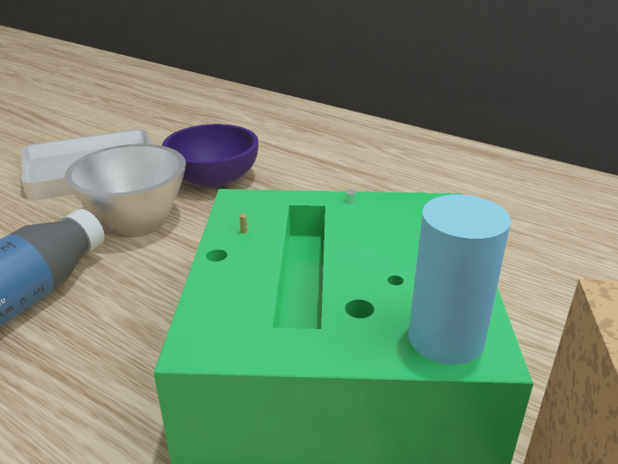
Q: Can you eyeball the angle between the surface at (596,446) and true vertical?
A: 0°
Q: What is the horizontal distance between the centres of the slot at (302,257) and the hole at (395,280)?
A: 0.052 m
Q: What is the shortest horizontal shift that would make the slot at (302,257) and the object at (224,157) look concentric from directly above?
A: 0.242 m
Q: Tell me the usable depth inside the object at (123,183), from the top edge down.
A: 0.047 m
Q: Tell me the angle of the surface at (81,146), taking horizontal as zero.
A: 89°
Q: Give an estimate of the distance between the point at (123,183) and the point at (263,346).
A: 0.284 m
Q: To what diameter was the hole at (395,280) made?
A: 0.008 m
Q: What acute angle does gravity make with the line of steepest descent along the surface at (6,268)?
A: 48°
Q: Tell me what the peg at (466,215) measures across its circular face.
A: 0.034 m
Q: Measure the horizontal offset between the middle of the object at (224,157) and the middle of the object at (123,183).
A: 0.093 m
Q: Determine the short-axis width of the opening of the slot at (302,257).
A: 0.022 m
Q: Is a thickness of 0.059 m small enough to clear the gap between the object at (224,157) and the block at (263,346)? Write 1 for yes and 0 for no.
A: 1
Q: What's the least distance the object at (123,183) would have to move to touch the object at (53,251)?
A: 0.007 m
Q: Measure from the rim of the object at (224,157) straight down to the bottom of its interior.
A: 0.032 m
